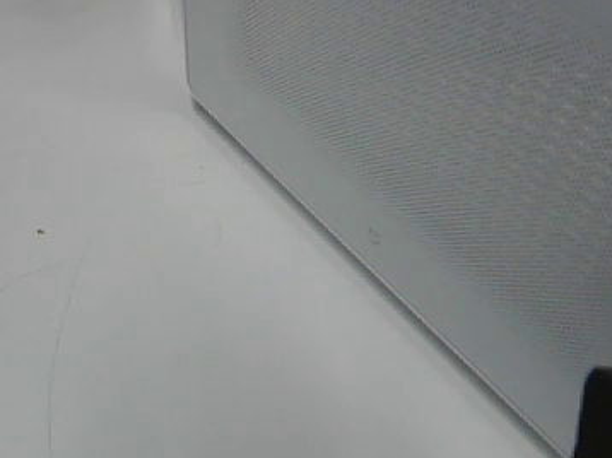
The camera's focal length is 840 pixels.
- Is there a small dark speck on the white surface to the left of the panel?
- Yes, there is
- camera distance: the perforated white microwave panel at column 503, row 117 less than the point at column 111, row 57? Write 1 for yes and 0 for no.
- 1
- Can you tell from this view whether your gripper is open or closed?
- No, it's not clear
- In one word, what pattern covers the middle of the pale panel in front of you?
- Dots
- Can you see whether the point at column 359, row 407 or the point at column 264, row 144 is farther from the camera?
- the point at column 264, row 144
